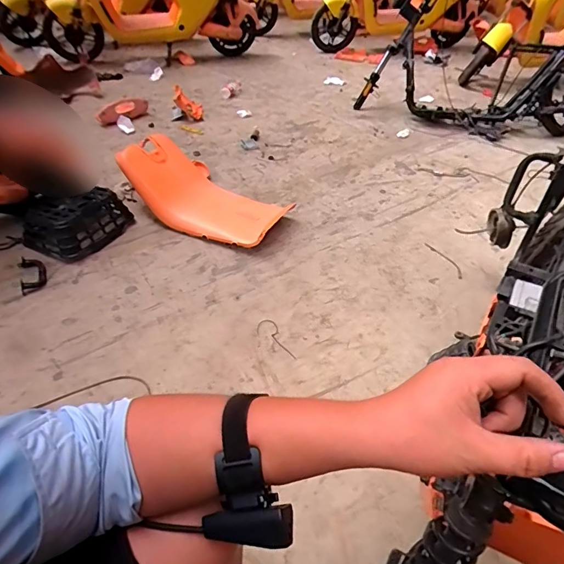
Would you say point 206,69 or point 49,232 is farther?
point 206,69

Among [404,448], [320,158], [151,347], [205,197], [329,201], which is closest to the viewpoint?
[404,448]

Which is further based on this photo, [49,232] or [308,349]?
[49,232]

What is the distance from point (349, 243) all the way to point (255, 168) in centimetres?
65.7

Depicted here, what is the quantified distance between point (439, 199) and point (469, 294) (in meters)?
0.609

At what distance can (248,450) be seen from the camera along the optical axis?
0.319 meters

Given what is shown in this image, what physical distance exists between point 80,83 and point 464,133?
6.961 ft

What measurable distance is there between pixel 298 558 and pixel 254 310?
64.5 centimetres

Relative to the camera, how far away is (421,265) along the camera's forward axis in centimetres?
145.2

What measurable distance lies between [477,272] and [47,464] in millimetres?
1453

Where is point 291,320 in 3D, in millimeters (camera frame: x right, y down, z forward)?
(29, 115, 1215)

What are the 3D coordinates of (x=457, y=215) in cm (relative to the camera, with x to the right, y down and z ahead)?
(73.8, -27.8, 171.5)

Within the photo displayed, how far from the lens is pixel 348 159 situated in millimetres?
2031

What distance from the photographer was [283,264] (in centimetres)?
139.5

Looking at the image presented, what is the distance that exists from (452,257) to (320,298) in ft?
1.836

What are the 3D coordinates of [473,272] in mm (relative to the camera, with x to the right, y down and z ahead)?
(676, -32, 1439)

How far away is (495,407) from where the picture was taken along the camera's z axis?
0.969ft

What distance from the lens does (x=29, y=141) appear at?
1.366 meters

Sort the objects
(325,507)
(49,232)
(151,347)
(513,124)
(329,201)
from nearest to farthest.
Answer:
(325,507)
(151,347)
(49,232)
(329,201)
(513,124)

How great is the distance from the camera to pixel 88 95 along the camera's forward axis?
6.773 ft

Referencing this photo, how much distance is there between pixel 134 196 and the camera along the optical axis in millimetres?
1572

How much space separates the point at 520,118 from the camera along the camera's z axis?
2354mm

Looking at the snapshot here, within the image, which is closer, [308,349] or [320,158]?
[308,349]
